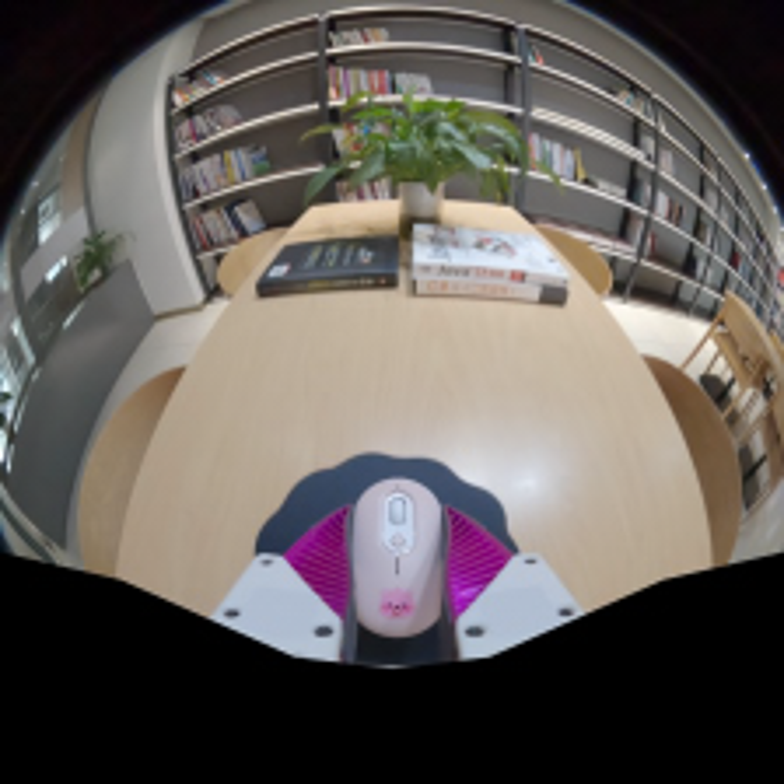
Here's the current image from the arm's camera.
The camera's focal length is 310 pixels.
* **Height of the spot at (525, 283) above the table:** 3 cm
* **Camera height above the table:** 26 cm
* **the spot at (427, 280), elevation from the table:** 3 cm
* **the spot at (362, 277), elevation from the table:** 2 cm
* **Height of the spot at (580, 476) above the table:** 0 cm
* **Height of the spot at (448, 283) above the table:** 2 cm
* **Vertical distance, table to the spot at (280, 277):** 3 cm
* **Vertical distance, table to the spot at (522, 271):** 5 cm
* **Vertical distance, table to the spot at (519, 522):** 0 cm
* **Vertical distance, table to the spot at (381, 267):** 3 cm
